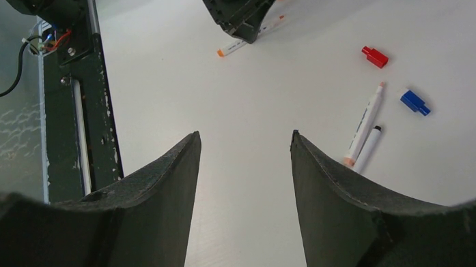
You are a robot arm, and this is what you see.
Were the blue cap @ <411, 101> moved across to the gripper's other side, would it appear right of the gripper in the image? No.
If you scatter-plot the objects' pixel coordinates on matplotlib's default y-up axes without inverting them, which of the red cap @ <379, 60> or the blue cap @ <411, 101> is plotted lower? The red cap.
